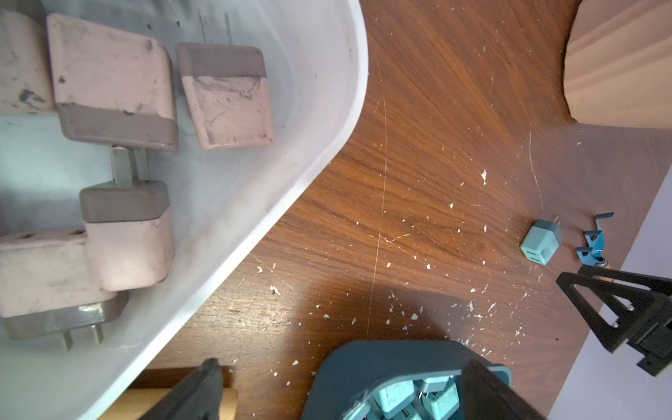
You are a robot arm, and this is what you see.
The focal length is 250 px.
**Say the depth of the white plastic tray at (330, 146). Give it in mm. A rough figure will do. Tell me briefly.**
Its depth is about 122 mm.

**Straight-line distance, the white plastic tray at (330, 146) to the surface at (572, 94), in mm? A rough figure will do. Tell me briefly.**
Just about 335 mm.

**Depth estimate for the pink plugs at (110, 79), please. Give it in mm. A rough figure will do. Tell me briefly.**
108 mm or so.

**how far away is the surface at (370, 314) from the camera in this shot
Give it in mm. A rough figure will do. Tell me briefly.**
It's about 245 mm away.

